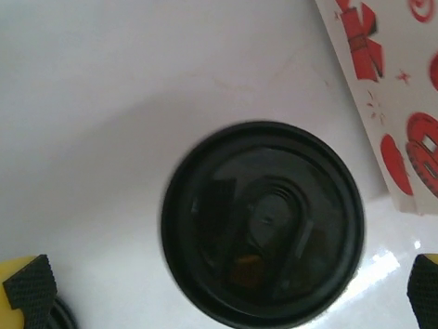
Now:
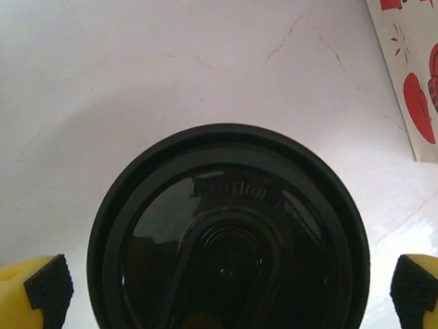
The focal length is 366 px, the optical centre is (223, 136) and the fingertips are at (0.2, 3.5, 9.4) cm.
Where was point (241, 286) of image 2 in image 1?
[280, 232]
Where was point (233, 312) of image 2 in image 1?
[273, 252]
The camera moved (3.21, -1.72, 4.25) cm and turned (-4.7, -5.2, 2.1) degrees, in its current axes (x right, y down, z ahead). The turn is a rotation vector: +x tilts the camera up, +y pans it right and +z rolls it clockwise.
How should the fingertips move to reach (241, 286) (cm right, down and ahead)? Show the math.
Same point in image 1: (280, 232)
Lens distortion: small
With the camera's turn undone = (280, 232) rotated by (4.7, 5.2, -2.1) degrees = (316, 199)
Shift in y = 199 − 286 = -87 px
Pixels from centre = 199 − 136 = 63 px
Depth = (focal length × move down − pixels from centre × move ahead) / shift = (366 × (-1.72) − 63 × 4.25) / (-87) = (-629.52 − 267.75) / (-87) = -897.27 / (-87) = 10.3 cm
Right of the camera = (x − centre x) × depth / focal length = (241 − 223) × 10.3 / 366 = 0.5 cm
Down from the camera = (y − centre y) × depth / focal length = (286 − 136) × 10.3 / 366 = 4.2 cm
Offset = (right, down, depth) − fingertips = (0.5, 4.2, 10.3) − (0.2, 3.5, 9.4) = (0.3, 0.7, 0.9) cm
Between the fingers? maybe
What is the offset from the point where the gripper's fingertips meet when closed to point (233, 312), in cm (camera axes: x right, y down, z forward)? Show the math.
Same point in image 1: (273, 252)
Lens distortion: small
With the camera's turn undone = (273, 252) rotated by (4.7, 5.2, -2.1) degrees = (310, 219)
Shift in y = 219 − 312 = -93 px
Pixels from centre = 219 − 136 = 83 px
Depth = (focal length × move down − pixels from centre × move ahead) / shift = (366 × (-1.72) − 83 × 4.25) / (-93) = (-629.52 − 352.75) / (-93) = -982.27 / (-93) = 10.6 cm
Right of the camera = (x − centre x) × depth / focal length = (233 − 223) × 10.6 / 366 = 0.3 cm
Down from the camera = (y − centre y) × depth / focal length = (312 − 136) × 10.6 / 366 = 5.1 cm
Offset = (right, down, depth) − fingertips = (0.3, 5.1, 10.6) − (0.2, 3.5, 9.4) = (0.1, 1.6, 1.2) cm
Between the fingers? no
